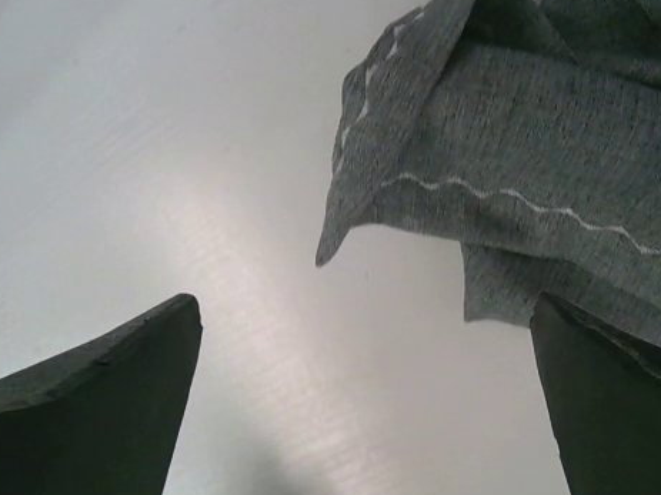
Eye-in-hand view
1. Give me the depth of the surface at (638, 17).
About 20.1 centimetres
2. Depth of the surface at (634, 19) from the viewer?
About 20.2 centimetres
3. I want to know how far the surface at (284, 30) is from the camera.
About 24.6 centimetres
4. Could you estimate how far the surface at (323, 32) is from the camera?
About 24.1 centimetres
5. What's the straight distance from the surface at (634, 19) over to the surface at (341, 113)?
About 11.8 centimetres
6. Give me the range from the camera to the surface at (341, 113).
About 22.3 centimetres
